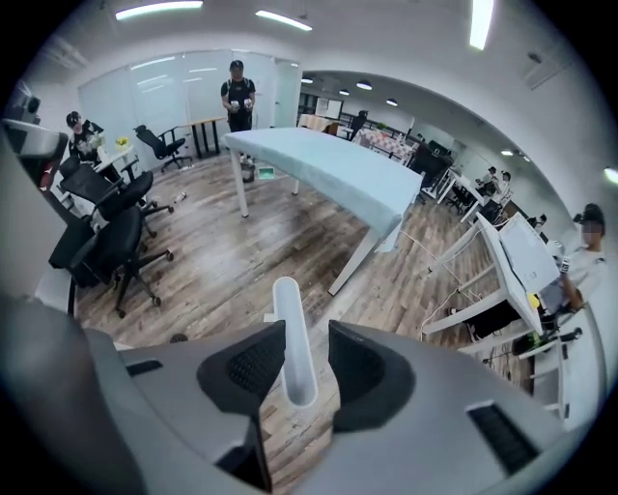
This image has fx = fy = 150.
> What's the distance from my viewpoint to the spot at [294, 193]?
about 170.3 cm
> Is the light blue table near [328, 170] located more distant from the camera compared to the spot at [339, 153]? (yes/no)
no
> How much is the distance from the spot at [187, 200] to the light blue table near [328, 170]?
about 176.1 cm
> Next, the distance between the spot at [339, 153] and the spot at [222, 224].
about 115.1 cm
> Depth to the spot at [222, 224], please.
about 124.8 cm
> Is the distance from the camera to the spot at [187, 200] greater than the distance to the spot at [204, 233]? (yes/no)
yes
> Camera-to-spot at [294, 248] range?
about 120.3 cm
